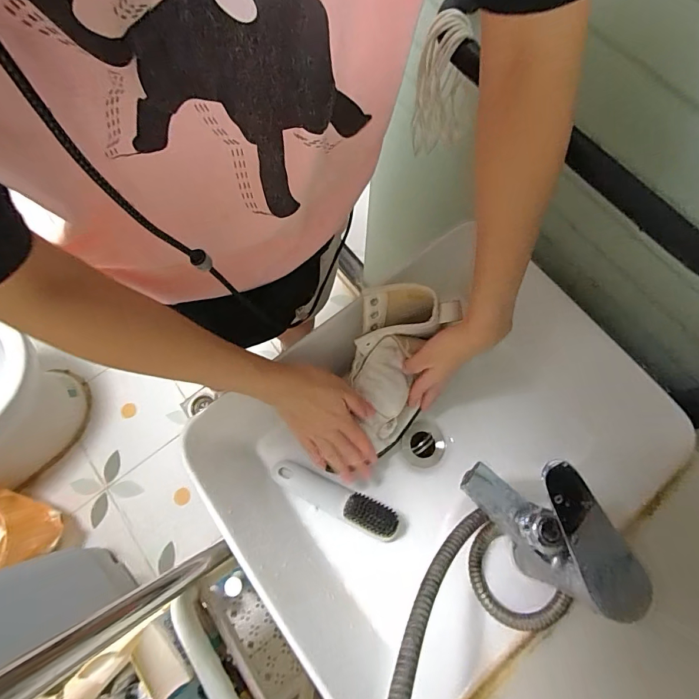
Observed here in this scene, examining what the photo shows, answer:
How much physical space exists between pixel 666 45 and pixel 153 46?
0.346m

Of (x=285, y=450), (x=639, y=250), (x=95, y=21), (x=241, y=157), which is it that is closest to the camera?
(x=95, y=21)

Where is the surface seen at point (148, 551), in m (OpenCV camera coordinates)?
(-0.515, 0.514, 1.112)

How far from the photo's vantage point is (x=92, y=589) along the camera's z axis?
98.8 centimetres

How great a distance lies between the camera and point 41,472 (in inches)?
45.50

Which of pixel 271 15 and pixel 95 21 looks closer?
pixel 95 21

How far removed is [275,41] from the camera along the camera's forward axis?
0.219 metres

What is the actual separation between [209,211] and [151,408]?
1.028 meters

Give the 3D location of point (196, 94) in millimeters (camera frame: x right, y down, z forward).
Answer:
(-100, -168, 261)

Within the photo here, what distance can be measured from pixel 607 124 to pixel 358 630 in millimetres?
555

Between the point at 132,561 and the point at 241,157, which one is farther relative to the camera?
the point at 132,561

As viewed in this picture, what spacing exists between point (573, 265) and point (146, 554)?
1184mm

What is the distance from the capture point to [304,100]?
239 mm

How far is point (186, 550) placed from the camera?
1.110 m

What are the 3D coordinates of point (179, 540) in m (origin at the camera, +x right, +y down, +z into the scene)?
(-0.439, 0.490, 1.120)

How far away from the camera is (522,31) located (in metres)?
0.233

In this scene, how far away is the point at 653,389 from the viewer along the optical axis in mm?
455

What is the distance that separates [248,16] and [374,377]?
36.0 centimetres

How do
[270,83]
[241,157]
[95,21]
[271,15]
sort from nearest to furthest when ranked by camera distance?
[95,21] → [271,15] → [270,83] → [241,157]

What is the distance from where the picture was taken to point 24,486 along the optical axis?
1119mm

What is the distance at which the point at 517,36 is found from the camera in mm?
237

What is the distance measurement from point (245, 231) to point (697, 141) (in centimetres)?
36.7

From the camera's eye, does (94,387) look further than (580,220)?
Yes
